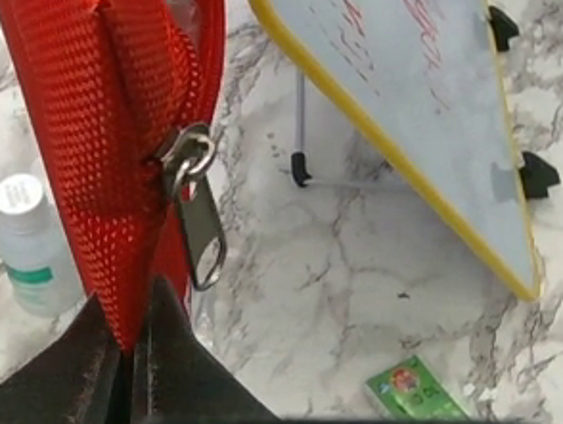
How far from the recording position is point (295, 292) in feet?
1.59

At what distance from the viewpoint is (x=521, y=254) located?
0.46m

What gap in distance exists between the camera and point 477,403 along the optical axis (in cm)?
44.7

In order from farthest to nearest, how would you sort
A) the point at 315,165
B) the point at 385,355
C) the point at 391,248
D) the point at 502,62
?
the point at 502,62, the point at 315,165, the point at 391,248, the point at 385,355

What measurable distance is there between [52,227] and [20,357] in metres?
0.09

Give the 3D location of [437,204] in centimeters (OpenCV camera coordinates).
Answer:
(7.5, -0.4, 38.2)

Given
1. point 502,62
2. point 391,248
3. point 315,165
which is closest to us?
point 391,248

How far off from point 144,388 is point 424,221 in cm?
44.6

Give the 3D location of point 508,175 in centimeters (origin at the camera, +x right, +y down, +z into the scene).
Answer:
(14.0, -2.3, 49.5)

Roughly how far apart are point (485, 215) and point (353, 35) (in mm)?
136

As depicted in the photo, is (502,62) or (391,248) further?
(502,62)

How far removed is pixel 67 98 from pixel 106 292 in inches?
1.16

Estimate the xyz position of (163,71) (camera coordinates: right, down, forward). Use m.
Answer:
(-0.016, -0.019, 0.103)

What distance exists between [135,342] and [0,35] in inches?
23.23

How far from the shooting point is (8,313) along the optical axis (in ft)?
1.52

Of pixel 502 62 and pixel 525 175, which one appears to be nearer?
pixel 525 175

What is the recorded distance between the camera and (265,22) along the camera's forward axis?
295mm

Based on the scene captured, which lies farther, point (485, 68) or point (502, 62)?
point (502, 62)

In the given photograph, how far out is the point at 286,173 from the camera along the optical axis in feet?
1.78

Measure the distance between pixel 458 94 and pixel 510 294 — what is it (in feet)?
0.42

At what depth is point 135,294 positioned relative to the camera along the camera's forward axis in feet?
0.37

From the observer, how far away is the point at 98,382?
9.0 centimetres

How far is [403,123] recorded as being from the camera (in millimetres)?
371
